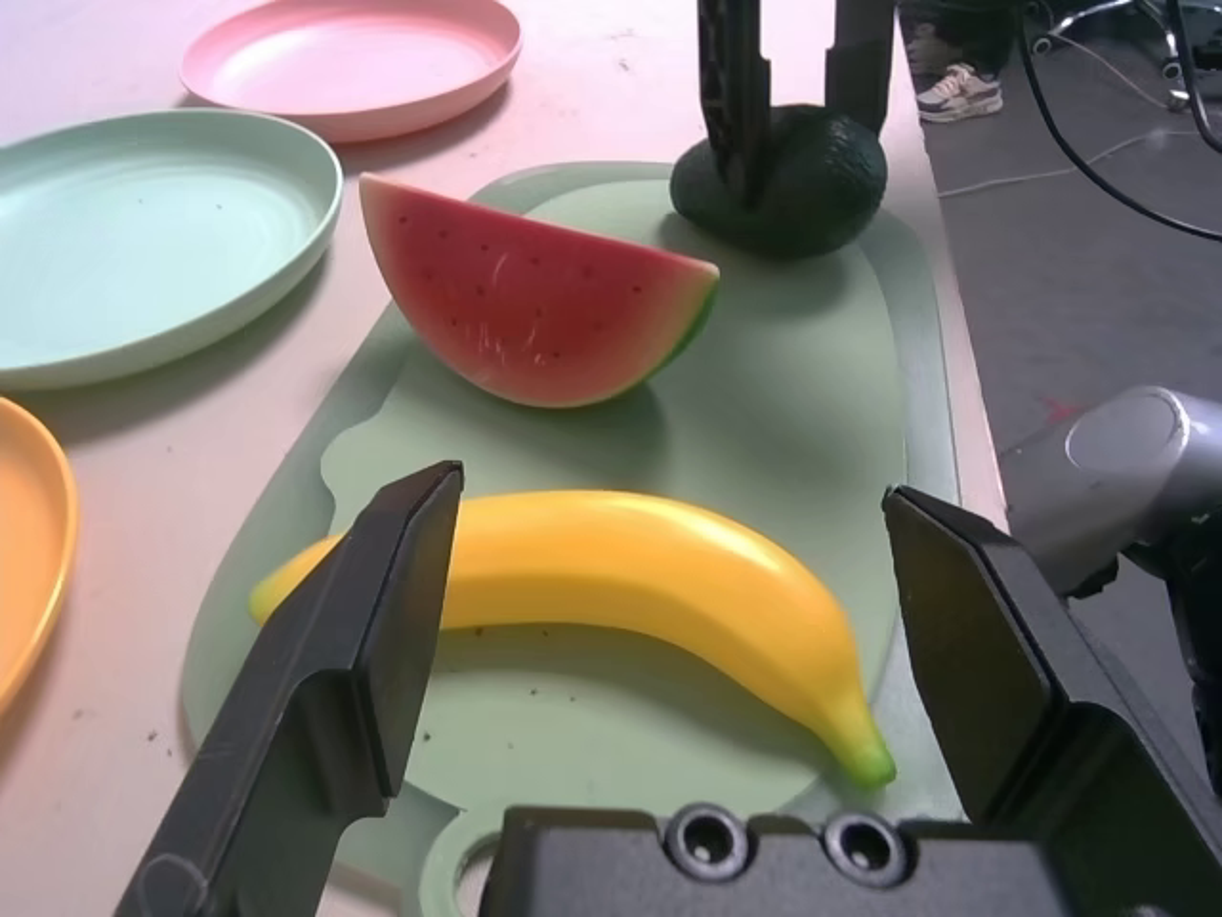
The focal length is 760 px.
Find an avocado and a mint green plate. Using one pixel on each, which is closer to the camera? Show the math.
Avocado: pixel (821, 195), depth ≈ 29.4 cm
Mint green plate: pixel (159, 228), depth ≈ 34.5 cm
Depths: 29.4 < 34.5
Closer to the camera: avocado
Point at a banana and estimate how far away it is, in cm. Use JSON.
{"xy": [659, 568], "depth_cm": 18.8}
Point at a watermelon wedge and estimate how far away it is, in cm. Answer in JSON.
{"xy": [554, 316], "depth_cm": 22.9}
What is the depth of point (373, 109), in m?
0.379
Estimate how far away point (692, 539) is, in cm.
19.1
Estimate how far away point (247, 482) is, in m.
0.255
